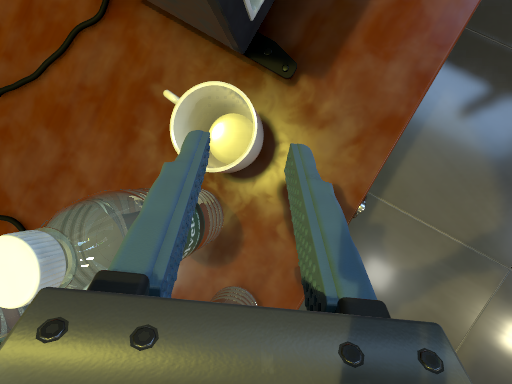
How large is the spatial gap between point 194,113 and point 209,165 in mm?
54

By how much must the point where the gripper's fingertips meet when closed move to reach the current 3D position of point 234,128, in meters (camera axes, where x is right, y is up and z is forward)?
(-0.020, 0.050, 0.187)

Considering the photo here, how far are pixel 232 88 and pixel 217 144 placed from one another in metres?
0.093

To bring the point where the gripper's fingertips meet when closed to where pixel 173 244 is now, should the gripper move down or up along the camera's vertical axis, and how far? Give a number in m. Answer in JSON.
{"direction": "down", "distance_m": 0.036}

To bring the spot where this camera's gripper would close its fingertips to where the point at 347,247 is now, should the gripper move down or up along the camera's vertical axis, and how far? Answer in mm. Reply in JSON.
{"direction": "down", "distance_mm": 38}

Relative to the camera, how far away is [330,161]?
1.128 ft

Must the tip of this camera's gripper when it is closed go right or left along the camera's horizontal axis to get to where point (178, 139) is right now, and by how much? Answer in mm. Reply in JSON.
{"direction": "left", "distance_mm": 68}

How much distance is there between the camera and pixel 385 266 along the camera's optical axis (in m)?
1.064

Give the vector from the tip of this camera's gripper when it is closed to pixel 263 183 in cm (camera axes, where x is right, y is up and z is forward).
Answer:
(1.2, -1.2, 18.9)

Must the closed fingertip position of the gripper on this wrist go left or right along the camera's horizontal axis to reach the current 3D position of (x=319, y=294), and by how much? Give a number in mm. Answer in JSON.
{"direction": "right", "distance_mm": 21}

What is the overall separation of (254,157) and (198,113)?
0.075 m

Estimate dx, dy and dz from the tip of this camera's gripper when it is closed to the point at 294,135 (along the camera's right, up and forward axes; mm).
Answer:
(46, 41, 183)

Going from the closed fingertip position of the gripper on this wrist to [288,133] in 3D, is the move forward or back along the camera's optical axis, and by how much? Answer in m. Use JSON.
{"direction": "forward", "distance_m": 0.184}

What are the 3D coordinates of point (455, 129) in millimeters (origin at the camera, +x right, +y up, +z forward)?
(643, 202, 1020)

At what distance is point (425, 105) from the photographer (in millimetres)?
1033

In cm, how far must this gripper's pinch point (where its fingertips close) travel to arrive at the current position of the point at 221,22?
16.6

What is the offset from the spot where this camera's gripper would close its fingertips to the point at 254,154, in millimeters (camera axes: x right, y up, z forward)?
(2, 15, 137)

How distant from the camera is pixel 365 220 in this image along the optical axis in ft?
3.513

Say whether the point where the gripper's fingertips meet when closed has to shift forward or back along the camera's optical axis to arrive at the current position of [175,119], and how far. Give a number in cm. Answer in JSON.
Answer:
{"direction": "forward", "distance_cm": 12.0}

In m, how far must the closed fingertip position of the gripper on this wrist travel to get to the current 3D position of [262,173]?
0.190
